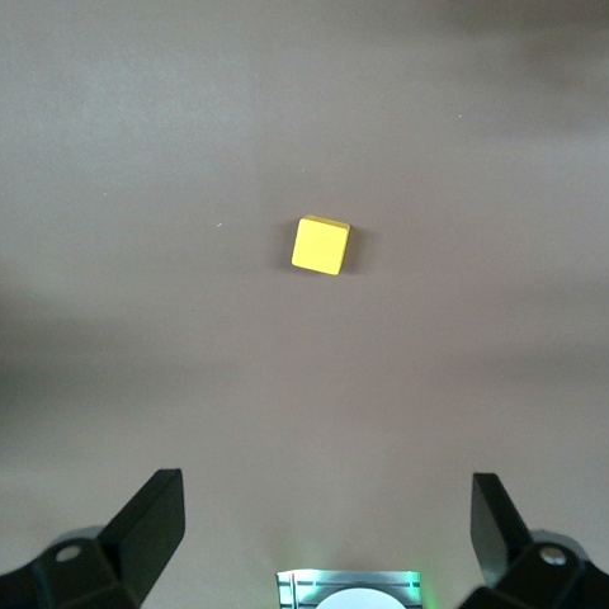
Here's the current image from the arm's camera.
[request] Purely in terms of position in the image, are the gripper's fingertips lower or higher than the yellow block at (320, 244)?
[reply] Lower
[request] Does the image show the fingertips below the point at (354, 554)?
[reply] No
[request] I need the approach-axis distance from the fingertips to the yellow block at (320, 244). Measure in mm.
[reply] ~356 mm
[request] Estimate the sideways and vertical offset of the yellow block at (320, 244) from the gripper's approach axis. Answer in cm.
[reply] Left 3.2 cm, up 8.3 cm
